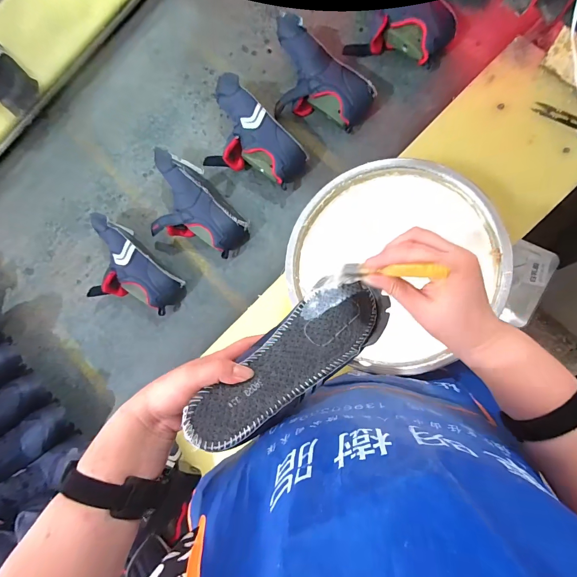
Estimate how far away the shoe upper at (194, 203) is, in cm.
67.6
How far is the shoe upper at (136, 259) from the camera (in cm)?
68.7
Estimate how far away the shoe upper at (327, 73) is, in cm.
66.4
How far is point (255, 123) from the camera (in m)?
0.628
